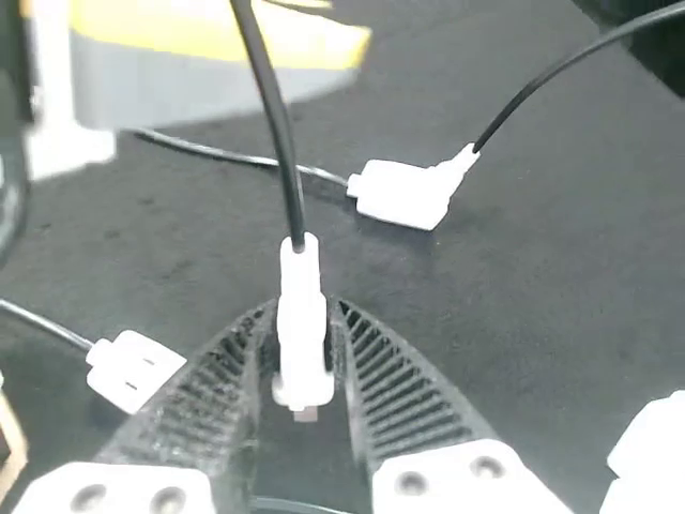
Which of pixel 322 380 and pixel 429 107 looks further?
pixel 429 107

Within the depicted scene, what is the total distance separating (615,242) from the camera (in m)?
0.320

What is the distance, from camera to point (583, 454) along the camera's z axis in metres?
0.253

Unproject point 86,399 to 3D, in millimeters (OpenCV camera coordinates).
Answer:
(-115, 69, 224)

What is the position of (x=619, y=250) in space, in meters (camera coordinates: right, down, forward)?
(0.184, 0.000, 0.318)

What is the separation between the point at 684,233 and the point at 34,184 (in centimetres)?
41.1

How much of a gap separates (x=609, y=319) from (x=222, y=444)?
278mm

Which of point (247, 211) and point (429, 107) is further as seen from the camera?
point (429, 107)

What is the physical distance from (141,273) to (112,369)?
57mm

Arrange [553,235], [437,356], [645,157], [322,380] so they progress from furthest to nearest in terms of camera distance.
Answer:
[645,157] > [553,235] > [437,356] > [322,380]

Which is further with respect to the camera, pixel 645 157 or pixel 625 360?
pixel 645 157

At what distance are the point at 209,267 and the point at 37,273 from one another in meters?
0.083

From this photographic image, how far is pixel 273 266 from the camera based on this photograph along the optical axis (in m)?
0.270

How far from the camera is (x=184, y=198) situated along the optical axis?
0.918 ft

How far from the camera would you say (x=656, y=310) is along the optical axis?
302 millimetres

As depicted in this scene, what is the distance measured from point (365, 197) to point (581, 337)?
15.0 centimetres

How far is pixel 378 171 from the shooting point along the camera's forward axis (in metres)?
0.283

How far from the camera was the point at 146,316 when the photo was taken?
0.246 metres

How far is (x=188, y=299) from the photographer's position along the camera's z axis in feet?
0.831

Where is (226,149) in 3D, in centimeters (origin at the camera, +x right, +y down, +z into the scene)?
(-6.8, -6.2, 30.1)

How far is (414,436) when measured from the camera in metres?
0.087

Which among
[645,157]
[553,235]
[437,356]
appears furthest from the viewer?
[645,157]

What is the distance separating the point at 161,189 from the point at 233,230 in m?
0.049
